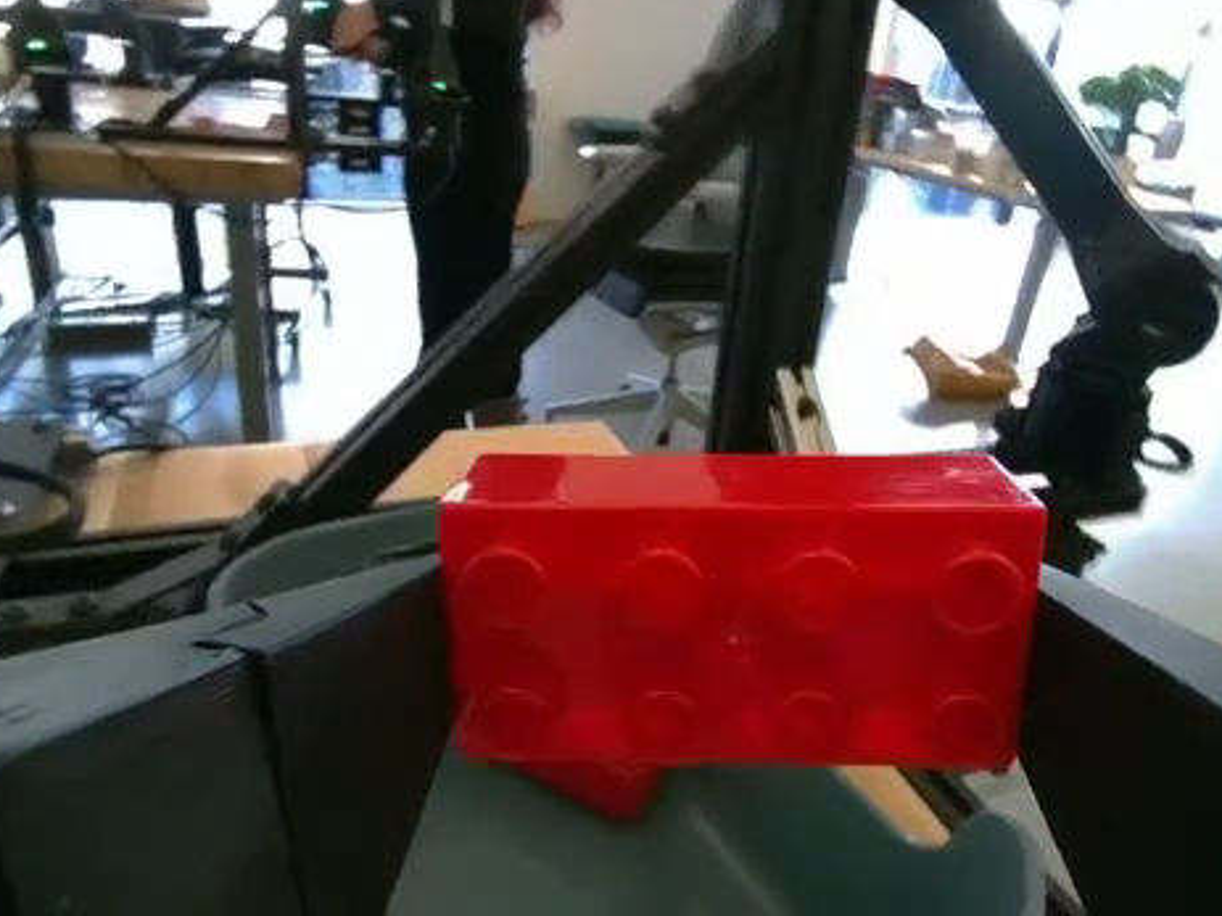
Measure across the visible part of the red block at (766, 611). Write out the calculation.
True span ≈ 6.3 cm
Endpoints: (450, 611), (1033, 611)
Apparent span = 1033 - 450 = 583 px
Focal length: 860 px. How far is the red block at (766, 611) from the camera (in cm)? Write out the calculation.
Depth = focal length * true span / apparent span = 860 * 6.3 / 583 = 9.3 cm
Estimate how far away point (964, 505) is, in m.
0.09
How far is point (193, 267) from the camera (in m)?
2.52
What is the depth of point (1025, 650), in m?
0.09
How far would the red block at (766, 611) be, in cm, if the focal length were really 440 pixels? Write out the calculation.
Depth = focal length * true span / apparent span = 440 * 6.3 / 583 = 4.8 cm
